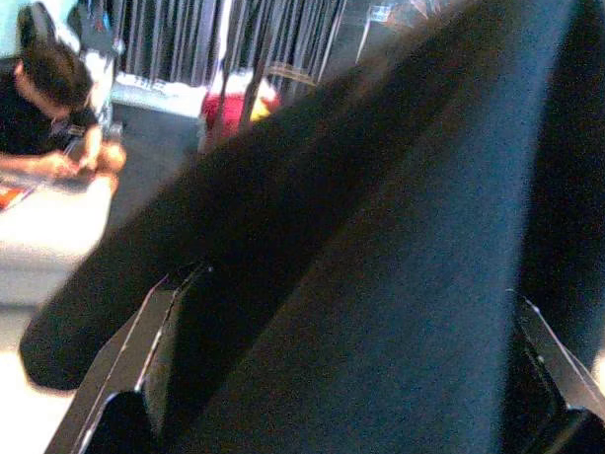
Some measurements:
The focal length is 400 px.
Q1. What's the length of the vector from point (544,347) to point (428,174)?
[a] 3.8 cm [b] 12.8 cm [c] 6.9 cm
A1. [a] 3.8 cm

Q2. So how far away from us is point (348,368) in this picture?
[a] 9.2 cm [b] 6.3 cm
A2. [b] 6.3 cm

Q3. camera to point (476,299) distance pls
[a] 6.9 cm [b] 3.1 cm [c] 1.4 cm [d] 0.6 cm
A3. [a] 6.9 cm

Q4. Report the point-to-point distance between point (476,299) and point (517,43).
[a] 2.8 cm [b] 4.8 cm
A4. [b] 4.8 cm

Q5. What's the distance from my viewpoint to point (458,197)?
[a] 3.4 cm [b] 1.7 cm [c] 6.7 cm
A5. [c] 6.7 cm

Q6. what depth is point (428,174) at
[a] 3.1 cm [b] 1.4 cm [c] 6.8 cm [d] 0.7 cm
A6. [c] 6.8 cm

